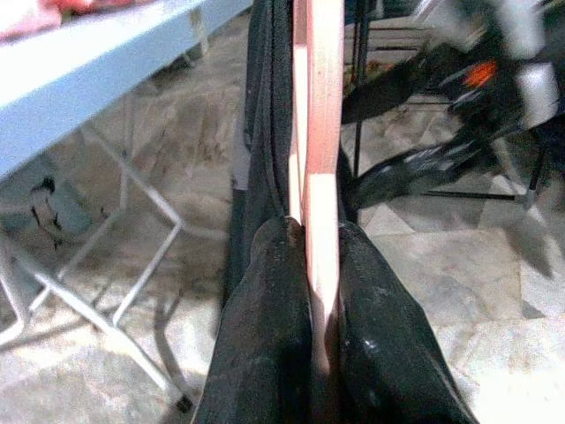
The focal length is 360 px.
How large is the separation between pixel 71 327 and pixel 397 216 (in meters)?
0.999

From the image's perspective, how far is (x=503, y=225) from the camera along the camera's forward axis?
1.111m

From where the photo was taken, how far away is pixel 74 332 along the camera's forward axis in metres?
0.910

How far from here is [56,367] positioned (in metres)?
0.848

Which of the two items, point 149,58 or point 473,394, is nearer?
point 149,58

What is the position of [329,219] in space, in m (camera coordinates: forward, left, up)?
(0.070, -0.009, -0.001)

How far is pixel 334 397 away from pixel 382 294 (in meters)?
0.021

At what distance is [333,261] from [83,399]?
951 millimetres

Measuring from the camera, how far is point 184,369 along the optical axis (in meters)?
0.830

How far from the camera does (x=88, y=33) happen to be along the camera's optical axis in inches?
14.85

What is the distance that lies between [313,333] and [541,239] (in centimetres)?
126.3

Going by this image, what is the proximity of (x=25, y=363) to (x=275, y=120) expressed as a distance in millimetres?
1037

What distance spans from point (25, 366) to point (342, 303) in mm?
1072

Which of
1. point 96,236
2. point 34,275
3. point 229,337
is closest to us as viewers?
point 229,337

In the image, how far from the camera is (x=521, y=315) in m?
0.891

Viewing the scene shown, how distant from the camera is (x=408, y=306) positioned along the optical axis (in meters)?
0.063

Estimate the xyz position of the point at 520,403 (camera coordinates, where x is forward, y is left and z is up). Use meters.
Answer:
(0.752, -0.505, -0.406)

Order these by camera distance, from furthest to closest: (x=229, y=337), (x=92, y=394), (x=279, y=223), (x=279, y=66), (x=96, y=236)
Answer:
(x=96, y=236), (x=92, y=394), (x=279, y=66), (x=279, y=223), (x=229, y=337)

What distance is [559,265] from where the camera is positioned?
3.261ft

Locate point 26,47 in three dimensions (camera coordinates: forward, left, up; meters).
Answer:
(0.350, 0.253, 0.163)

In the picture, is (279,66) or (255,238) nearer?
(255,238)

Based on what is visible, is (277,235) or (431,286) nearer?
(277,235)

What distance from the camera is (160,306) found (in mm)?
953
